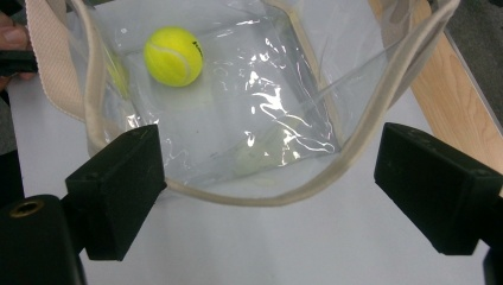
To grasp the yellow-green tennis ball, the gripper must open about 2.6 in.
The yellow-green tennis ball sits 11.2 in from the camera.
